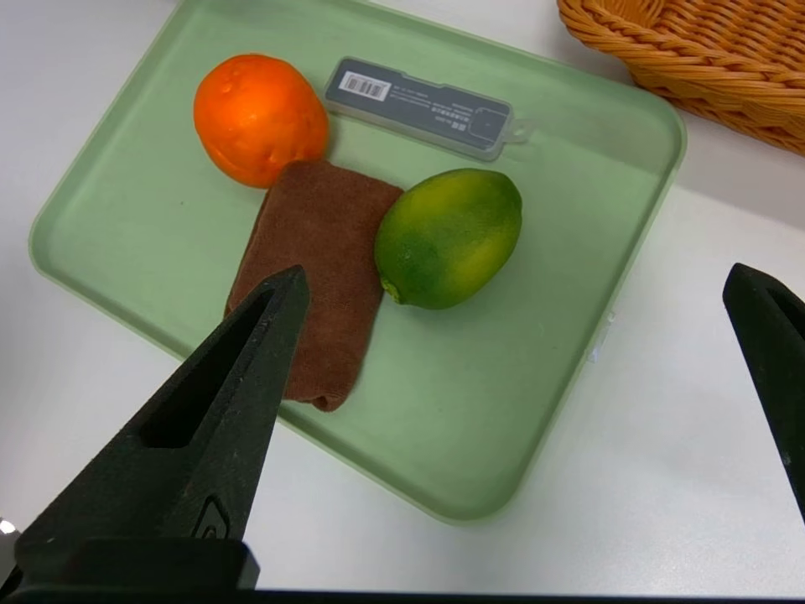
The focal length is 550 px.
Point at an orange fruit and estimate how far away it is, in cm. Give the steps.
Location: (259, 111)
Edge pixels: (205, 147), (310, 87)
Apparent size = sqrt((310 - 205)^2 + (147 - 87)^2) = 121 px
Physical size: about 6.9 cm
Depth = focal length * physical size / apparent size = 550 * 6.9 / 121 = 31.4 cm
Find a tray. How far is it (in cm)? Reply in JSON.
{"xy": [438, 426], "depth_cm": 30.4}
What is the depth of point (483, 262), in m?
0.276
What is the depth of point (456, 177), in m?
0.281
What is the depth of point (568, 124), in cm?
33.8
